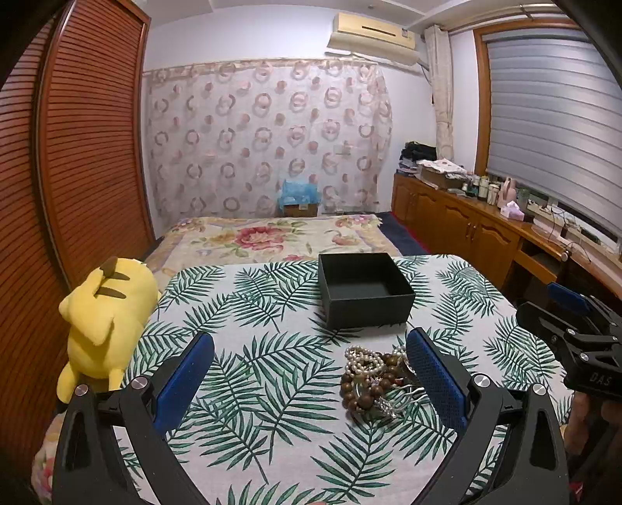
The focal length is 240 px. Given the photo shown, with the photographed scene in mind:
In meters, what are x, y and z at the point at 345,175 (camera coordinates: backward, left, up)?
(-2.163, -0.325, 0.848)

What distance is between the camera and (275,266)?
0.483 metres

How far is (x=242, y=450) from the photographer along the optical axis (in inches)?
7.06

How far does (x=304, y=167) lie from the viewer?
2.098m

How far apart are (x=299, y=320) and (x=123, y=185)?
111.8cm

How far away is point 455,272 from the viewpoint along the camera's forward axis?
0.475m

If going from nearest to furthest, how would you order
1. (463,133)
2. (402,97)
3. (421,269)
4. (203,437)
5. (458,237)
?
(203,437)
(421,269)
(458,237)
(463,133)
(402,97)

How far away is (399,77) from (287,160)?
1476 mm

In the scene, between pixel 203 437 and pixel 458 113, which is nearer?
pixel 203 437

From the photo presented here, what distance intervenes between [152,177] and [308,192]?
1.525 metres

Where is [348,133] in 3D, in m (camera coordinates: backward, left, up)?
(-1.972, -0.346, 1.216)

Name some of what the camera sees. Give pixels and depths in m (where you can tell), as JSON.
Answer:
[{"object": "yellow plush toy", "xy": [104, 322]}, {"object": "floral bedspread", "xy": [271, 237], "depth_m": 1.307}]

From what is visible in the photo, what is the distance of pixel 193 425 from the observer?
19.4 cm

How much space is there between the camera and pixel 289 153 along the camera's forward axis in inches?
79.06

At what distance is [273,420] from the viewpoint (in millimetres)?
215

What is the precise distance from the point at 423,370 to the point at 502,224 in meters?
1.503

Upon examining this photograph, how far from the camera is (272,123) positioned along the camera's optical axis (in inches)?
72.33

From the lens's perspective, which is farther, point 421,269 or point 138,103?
point 138,103
